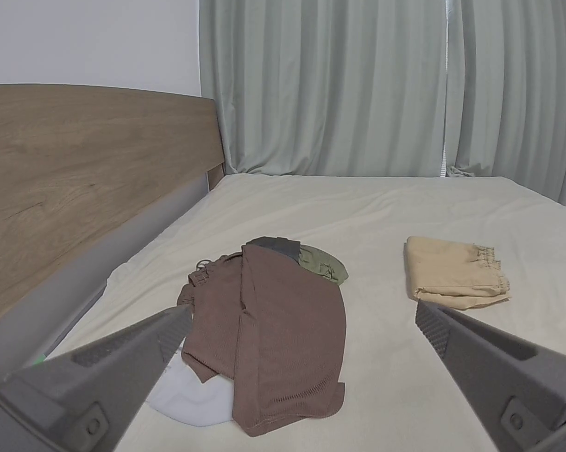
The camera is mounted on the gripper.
Query: What depth would a depth sensor at the camera report for the spot at pixel (x=92, y=188)?
A: 24.1 centimeters B: 51.3 centimeters
Result: B
Query: distance from camera to the spot at pixel (x=350, y=359)?
A: 68.5 centimeters B: 37.7 centimeters C: 226.5 centimeters D: 124.5 centimeters
Result: B
Query: What is the distance between the spot at pixel (x=114, y=158) and the spot at pixel (x=112, y=245), measured point to point?
A: 12.9 centimeters B: 24.5 centimeters C: 88.1 centimeters D: 46.5 centimeters
Result: B
Query: Need depth of the spot at pixel (x=345, y=236) from the camera.
A: 74.1 centimeters B: 140.1 centimeters
Result: A
